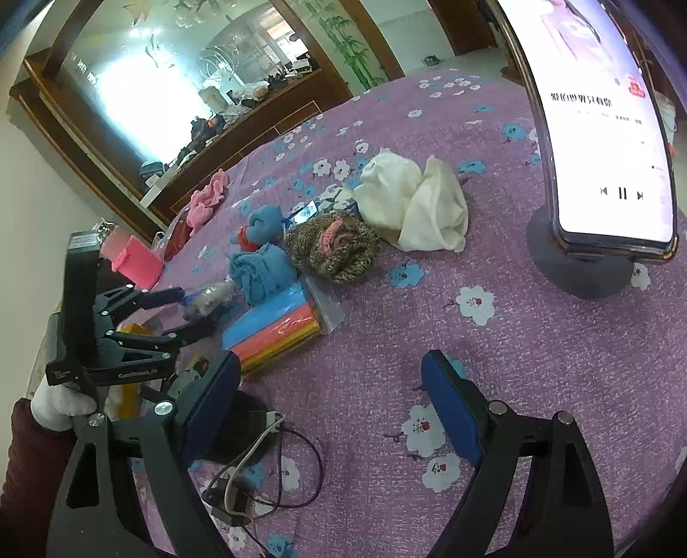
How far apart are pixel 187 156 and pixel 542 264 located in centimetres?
142.0

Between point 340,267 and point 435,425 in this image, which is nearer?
point 435,425

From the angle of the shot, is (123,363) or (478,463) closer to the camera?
(478,463)

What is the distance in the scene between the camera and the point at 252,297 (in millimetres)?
203

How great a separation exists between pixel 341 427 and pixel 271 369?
69mm

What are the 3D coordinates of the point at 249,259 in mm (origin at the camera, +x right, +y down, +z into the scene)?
(-65, -18, 203)

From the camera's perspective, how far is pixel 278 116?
0.90 metres

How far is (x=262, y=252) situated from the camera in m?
0.21

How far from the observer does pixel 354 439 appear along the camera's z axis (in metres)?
0.12

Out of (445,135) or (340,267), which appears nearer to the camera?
(340,267)

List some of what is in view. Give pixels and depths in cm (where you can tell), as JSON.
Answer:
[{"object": "yellow box", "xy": [129, 402], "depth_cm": 23.5}, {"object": "stand", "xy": [588, 275]}]

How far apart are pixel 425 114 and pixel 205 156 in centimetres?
105.8

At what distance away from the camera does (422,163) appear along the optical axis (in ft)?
0.71

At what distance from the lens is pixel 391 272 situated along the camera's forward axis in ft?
0.55

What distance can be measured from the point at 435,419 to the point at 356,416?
0.134ft

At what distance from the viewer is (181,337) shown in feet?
0.63

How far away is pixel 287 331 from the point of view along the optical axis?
16.6cm

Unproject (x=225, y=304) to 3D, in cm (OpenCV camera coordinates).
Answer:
(-10.1, 2.2, 24.0)
